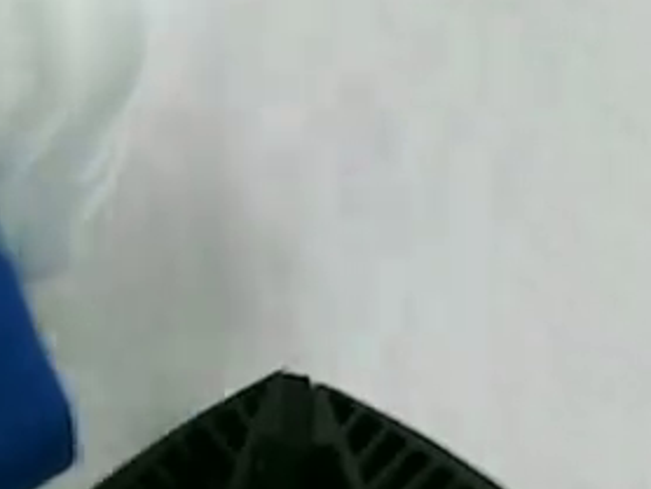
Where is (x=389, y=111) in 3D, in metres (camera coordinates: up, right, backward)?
(0.018, 0.009, -0.143)

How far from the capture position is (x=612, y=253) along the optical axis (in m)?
0.145

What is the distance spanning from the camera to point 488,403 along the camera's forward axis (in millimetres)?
149

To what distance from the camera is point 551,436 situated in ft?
0.489

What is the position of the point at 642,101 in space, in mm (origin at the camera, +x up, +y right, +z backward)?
(19, 43, -142)

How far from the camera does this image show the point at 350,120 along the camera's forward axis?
5.67 inches

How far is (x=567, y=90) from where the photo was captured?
0.142 meters

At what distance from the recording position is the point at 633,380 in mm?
148

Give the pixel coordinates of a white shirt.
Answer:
(26, 3)

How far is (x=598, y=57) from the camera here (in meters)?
0.141

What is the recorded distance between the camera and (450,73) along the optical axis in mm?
142

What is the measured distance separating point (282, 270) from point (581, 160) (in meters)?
0.044
